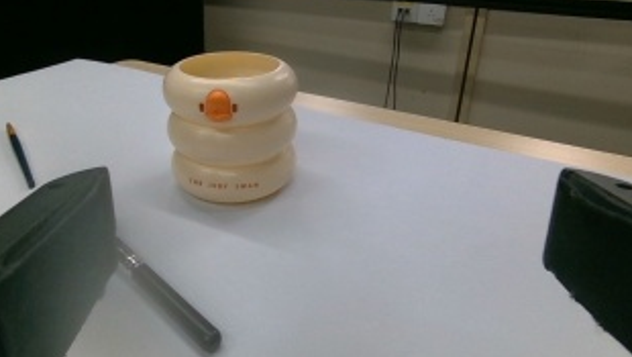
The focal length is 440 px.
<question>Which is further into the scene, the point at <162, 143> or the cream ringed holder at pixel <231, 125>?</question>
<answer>I think the point at <162, 143>.</answer>
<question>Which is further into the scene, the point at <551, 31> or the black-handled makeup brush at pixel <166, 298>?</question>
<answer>I think the point at <551, 31>.</answer>
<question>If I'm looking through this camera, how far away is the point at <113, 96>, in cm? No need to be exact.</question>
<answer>Somewhere near 54 centimetres.</answer>
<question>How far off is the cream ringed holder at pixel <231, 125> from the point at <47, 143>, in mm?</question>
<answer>Best guess: 242 millimetres.</answer>
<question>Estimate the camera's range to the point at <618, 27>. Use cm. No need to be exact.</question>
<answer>Roughly 128 centimetres from the viewpoint.</answer>
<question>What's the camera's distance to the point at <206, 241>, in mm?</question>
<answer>The point at <206, 241> sits about 303 millimetres away.</answer>
